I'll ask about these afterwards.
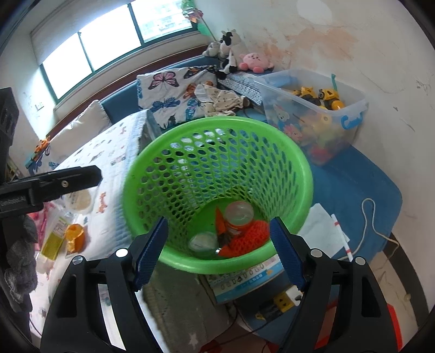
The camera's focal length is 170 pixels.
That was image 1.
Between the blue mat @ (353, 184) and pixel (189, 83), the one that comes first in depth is the blue mat @ (353, 184).
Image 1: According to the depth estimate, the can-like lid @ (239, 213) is 12 inches from the camera.
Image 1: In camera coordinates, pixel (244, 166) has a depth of 14 inches.
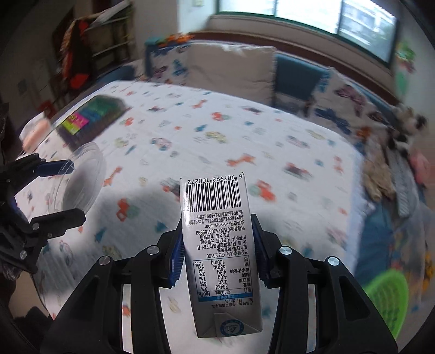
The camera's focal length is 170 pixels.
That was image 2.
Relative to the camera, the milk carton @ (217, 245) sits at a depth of 3 inches.
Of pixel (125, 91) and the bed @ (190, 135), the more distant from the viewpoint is pixel (125, 91).
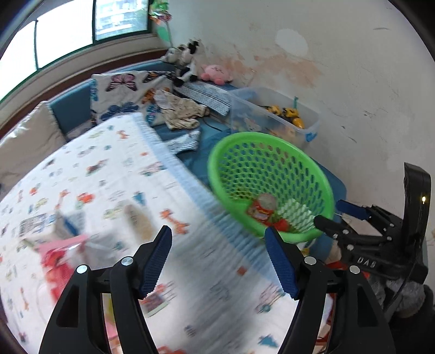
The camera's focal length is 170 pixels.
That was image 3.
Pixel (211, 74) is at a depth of 37 inches.
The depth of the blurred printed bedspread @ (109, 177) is 11 inches.
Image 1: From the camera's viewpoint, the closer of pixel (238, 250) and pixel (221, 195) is pixel (238, 250).
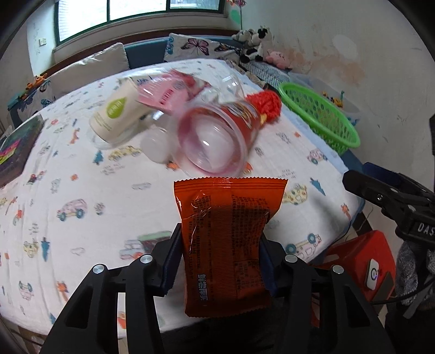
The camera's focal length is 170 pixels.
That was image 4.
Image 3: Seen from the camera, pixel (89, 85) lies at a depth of 27 inches.
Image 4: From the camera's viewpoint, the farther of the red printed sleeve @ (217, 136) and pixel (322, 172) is pixel (322, 172).
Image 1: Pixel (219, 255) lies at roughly 12 inches from the camera.
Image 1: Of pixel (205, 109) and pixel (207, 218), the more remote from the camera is pixel (205, 109).
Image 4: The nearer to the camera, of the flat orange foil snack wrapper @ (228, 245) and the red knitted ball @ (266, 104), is the flat orange foil snack wrapper.
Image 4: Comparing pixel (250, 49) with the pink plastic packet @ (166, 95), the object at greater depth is pixel (250, 49).
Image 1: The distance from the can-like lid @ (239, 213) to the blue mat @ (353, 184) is 18 inches.
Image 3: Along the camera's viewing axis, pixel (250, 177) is 18 inches out.
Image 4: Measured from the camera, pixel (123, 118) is 7 inches away.
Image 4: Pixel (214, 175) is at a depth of 7 inches.
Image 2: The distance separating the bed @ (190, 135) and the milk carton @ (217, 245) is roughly 11 inches.
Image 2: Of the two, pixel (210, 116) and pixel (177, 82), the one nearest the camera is pixel (210, 116).
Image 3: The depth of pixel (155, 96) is 36 inches.
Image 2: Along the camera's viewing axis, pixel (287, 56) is 33 inches out.
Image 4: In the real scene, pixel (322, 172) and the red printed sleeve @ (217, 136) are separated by 7 inches, point to point.
